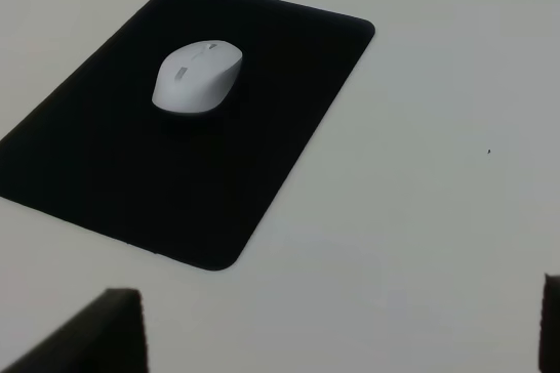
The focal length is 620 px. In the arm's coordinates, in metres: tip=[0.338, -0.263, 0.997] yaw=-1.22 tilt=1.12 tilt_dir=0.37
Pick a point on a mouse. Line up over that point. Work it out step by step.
Mouse: pixel (197, 76)
Going straight down, the gripper lands: below the image
Gap right in the image ~ -0.107 m
Gap up in the image ~ 0.345 m
Image right, in the arm's axes = (cos(yaw), sin(yaw)) = (cos(-1.22), sin(-1.22)) = (0.344, -0.939)
Image up, in the arm's axes = (-sin(yaw), cos(yaw)) = (0.939, 0.344)
Move = gap right * image right + gap up * image up = -0.107 * (0.344, -0.939) + 0.345 * (0.939, 0.344) = (0.287, 0.219) m
Goal = tip + move = (0.338, -0.263) + (0.287, 0.219) = (0.625, -0.044) m
Length of the move = sqrt(0.287**2 + 0.219**2) = 0.361 m
Lined up before the move (within 0.02 m)? 0.361 >= 0.02, so no
